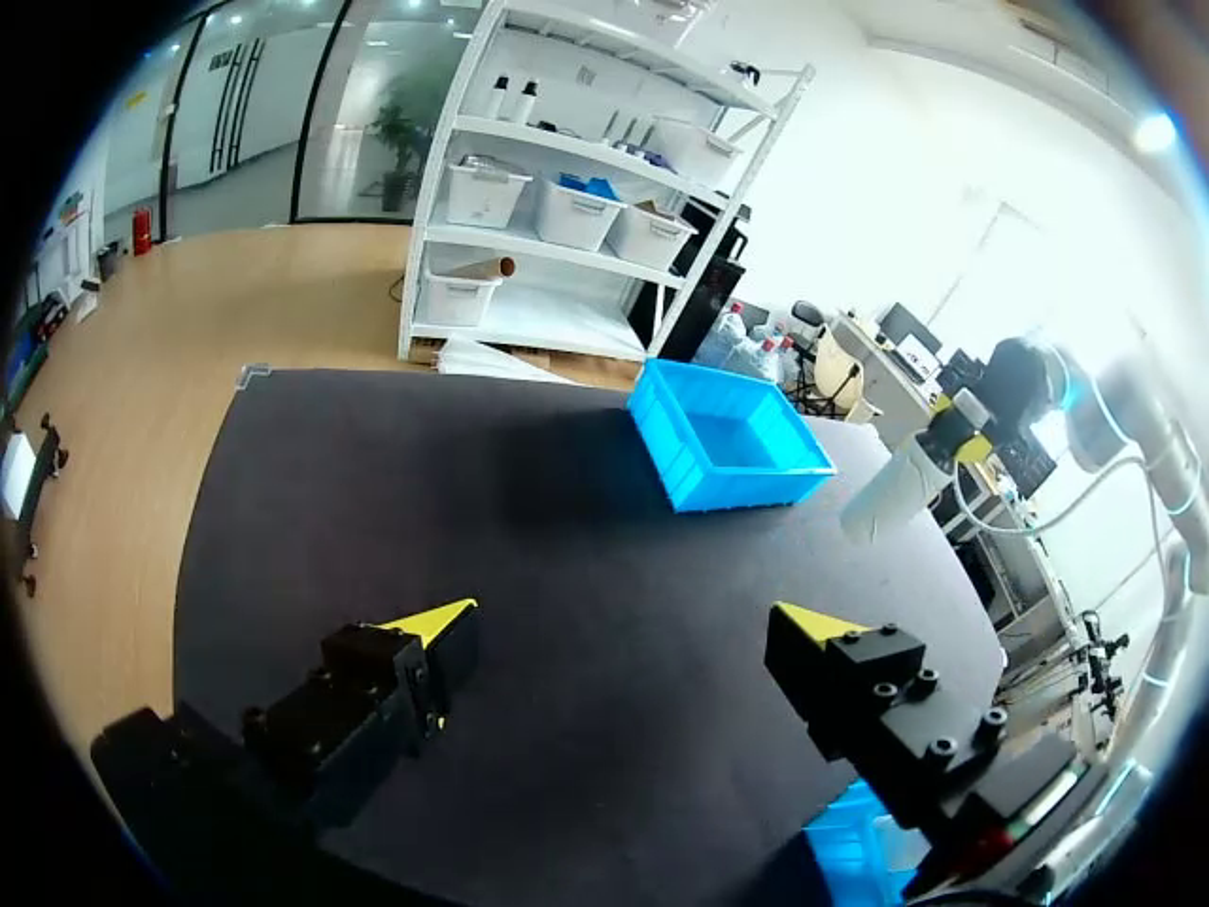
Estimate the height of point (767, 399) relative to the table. 6 cm
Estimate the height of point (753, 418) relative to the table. 2 cm
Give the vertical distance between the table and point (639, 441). 0 cm
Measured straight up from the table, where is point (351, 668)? 19 cm
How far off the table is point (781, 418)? 5 cm
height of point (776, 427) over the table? 4 cm
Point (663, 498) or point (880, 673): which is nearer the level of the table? Point (663, 498)
